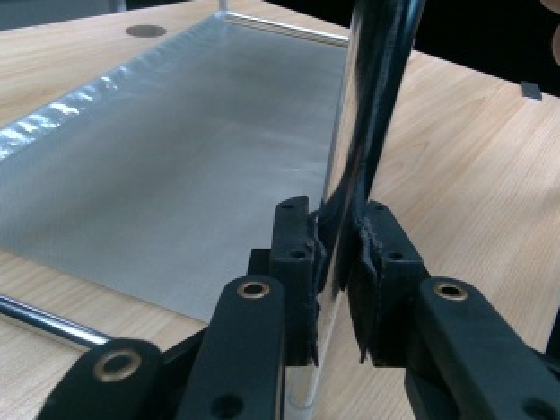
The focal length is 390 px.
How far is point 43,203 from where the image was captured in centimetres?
24.8

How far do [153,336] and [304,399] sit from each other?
7.7 cm

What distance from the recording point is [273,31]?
547 millimetres

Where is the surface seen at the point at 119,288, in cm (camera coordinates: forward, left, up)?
(20.5, 8.4, -4.1)

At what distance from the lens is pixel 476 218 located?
27.2cm

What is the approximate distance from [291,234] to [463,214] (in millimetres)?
225

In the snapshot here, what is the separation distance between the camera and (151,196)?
26.2 centimetres

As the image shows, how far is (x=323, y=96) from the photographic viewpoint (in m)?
0.40

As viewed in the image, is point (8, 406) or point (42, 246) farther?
point (42, 246)

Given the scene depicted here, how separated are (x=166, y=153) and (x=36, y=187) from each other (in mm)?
88

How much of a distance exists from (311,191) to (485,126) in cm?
22.0

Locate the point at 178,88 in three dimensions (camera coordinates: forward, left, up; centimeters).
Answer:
(38.5, 9.9, 11.9)

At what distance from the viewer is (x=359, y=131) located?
0.08m

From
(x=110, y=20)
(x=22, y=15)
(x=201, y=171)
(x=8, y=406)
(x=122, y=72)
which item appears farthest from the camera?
(x=22, y=15)

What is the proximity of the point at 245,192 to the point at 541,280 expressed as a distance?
196 millimetres

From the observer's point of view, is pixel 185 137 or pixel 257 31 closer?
pixel 185 137

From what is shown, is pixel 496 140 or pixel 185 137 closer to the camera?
pixel 185 137

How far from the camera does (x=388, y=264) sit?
0.07 meters

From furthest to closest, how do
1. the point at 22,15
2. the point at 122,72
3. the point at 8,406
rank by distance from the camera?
1. the point at 22,15
2. the point at 122,72
3. the point at 8,406

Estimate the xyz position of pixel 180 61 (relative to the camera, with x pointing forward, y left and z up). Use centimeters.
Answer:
(43.7, 11.1, 16.5)

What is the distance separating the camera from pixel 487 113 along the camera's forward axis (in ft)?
1.32

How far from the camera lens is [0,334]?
18.1 cm

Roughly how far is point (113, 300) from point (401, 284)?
16.7 cm
